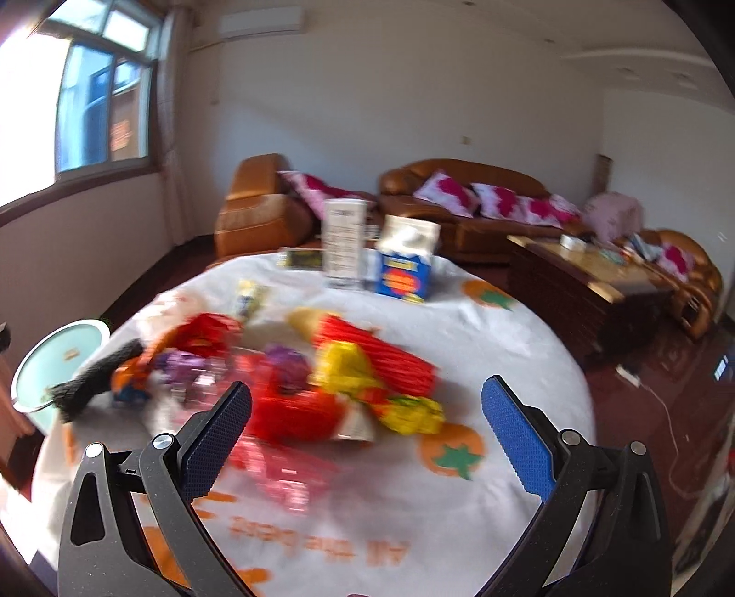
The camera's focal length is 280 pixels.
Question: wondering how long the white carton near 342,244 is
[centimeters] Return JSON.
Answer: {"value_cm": 13.3}

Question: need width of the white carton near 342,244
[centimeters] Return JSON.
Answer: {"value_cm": 6.1}

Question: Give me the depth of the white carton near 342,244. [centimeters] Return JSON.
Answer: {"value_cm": 39.9}

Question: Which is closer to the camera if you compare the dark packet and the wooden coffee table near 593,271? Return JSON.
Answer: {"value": "dark packet"}

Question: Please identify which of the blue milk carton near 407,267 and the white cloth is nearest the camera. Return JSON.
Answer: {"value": "white cloth"}

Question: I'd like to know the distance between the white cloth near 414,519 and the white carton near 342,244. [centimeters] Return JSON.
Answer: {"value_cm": 34.7}

